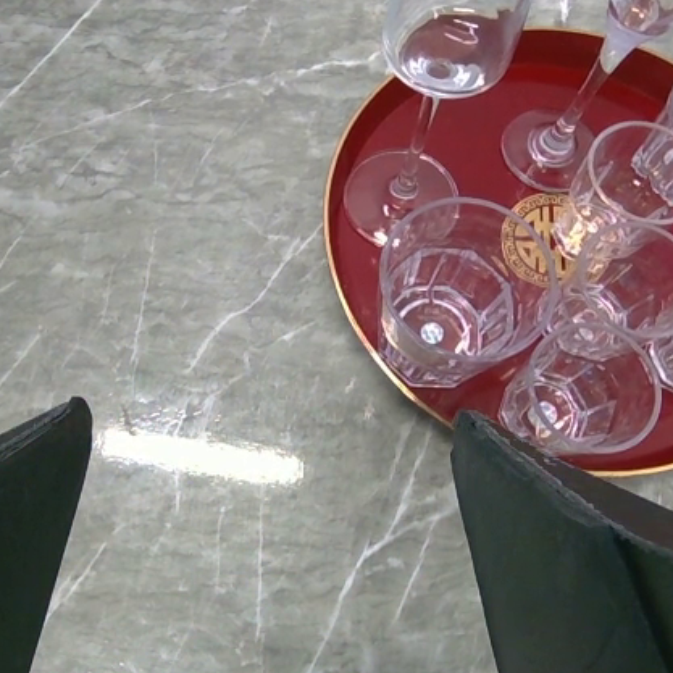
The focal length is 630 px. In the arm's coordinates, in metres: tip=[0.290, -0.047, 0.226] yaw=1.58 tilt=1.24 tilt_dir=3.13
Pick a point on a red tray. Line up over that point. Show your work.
Red tray: pixel (552, 60)
Where the gripper would land: (267, 512)
Gap right in the picture ~ 0.193 m
Gap up in the picture ~ 0.307 m
Picture right, in the arm's axes = (cos(yaw), sin(yaw)) = (cos(1.58), sin(1.58)) = (-0.009, 1.000)
Picture up, in the arm's axes = (-sin(yaw), cos(yaw)) = (-1.000, -0.009)
Move = gap right * picture right + gap up * picture up = 0.193 * (-0.009, 1.000) + 0.307 * (-1.000, -0.009) = (-0.309, 0.190) m
Goal = tip + move = (0.290, -0.047) + (-0.309, 0.190) = (-0.019, 0.143) m
Length of the move = sqrt((-0.309)**2 + 0.190**2) = 0.363 m
Lined up already (within 0.02 m)? 0.363 >= 0.02, so no
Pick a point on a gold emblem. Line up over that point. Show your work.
Gold emblem: pixel (539, 209)
Where the gripper would land: (267, 512)
Gap right in the picture ~ 0.173 m
Gap up in the picture ~ 0.191 m
Picture right, in the arm's axes = (cos(yaw), sin(yaw)) = (cos(1.58), sin(1.58)) = (-0.009, 1.000)
Picture up, in the arm's axes = (-sin(yaw), cos(yaw)) = (-1.000, -0.009)
Move = gap right * picture right + gap up * picture up = 0.173 * (-0.009, 1.000) + 0.191 * (-1.000, -0.009) = (-0.193, 0.171) m
Goal = tip + move = (0.290, -0.047) + (-0.193, 0.171) = (0.097, 0.124) m
Length of the move = sqrt((-0.193)**2 + 0.171**2) = 0.258 m
Lined up already (within 0.02 m)? 0.258 >= 0.02, so no
